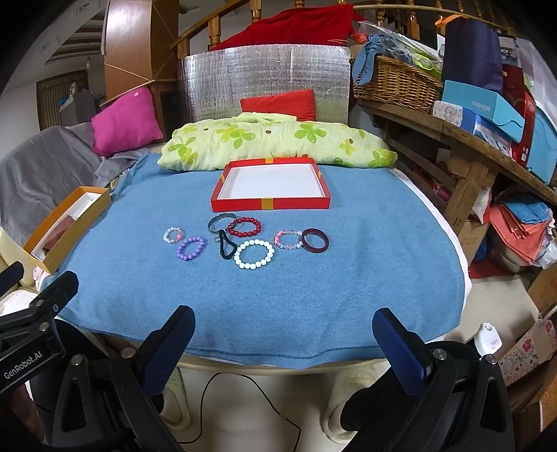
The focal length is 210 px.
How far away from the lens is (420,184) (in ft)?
3.047

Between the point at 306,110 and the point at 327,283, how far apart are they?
3.425 feet

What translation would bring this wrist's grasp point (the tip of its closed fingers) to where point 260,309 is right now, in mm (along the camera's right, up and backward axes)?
(-33, -60, -182)

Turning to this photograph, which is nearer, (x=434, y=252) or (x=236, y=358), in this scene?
(x=236, y=358)

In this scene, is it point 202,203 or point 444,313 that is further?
point 202,203

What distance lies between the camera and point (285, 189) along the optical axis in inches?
20.92

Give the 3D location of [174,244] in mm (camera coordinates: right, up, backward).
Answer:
(-217, 2, -396)

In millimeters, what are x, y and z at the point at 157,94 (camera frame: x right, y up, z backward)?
(-687, 831, -806)

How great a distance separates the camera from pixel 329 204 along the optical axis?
18.24 inches

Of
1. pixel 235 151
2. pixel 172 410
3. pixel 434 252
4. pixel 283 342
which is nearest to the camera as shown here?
pixel 283 342

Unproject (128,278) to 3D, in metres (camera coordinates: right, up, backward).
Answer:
(-0.303, -0.065, -0.342)

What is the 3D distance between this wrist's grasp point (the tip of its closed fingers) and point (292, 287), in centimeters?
20.1

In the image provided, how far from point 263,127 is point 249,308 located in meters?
0.598

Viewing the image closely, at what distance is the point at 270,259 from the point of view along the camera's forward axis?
0.358 meters

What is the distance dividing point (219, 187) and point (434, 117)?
627 mm

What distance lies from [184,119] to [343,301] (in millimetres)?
1375

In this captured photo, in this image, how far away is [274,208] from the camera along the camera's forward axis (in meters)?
0.462

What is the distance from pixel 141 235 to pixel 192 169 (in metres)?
0.352

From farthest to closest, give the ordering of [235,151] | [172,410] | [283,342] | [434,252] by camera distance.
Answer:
[235,151], [172,410], [434,252], [283,342]

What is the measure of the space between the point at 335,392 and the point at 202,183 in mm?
727

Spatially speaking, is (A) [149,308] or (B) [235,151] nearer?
(A) [149,308]

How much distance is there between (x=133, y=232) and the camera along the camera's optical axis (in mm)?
434

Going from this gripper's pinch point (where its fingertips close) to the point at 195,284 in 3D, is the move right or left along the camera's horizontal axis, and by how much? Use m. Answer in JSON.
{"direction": "left", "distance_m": 0.146}

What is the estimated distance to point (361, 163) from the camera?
653mm

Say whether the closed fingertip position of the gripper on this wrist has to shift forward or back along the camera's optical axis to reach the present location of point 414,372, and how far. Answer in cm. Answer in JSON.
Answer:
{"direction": "back", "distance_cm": 6.8}

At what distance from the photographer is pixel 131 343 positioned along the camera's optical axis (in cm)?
32.8

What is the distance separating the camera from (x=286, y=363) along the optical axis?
32.2 centimetres
